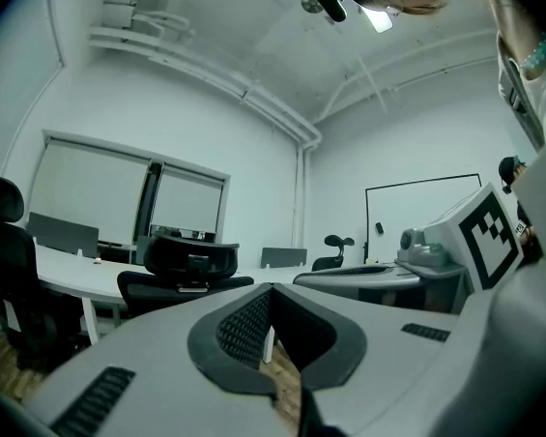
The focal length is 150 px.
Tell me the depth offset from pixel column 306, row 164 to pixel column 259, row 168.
-0.55 m
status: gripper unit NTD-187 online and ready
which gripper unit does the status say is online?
the status says unit NTD-187 is online.
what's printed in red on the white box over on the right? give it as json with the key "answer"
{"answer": "the pattern on the white box is black, not red; it's a blocky square marker"}
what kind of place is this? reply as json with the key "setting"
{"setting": "an office-like room with high ceilings"}
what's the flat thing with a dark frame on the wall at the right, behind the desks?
a whiteboard
